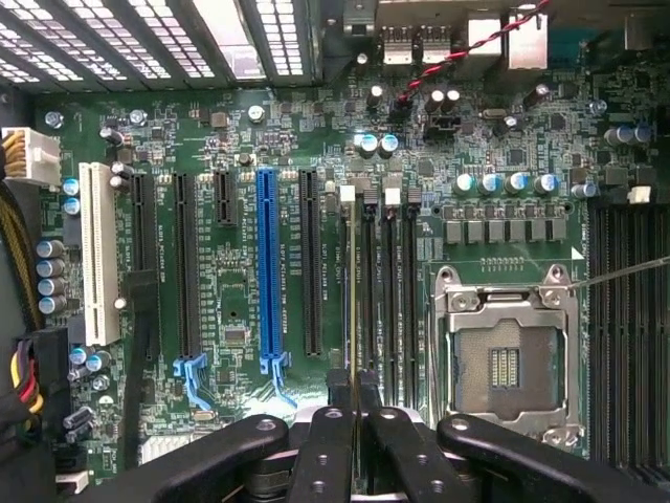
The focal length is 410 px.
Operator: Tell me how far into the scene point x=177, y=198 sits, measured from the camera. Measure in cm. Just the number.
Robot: 19.7
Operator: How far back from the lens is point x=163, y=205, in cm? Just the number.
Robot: 20.5
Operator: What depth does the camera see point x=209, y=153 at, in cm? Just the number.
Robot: 20.4
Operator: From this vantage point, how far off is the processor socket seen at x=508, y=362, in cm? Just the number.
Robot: 20.6
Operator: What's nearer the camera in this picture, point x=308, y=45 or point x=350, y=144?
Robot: point x=308, y=45
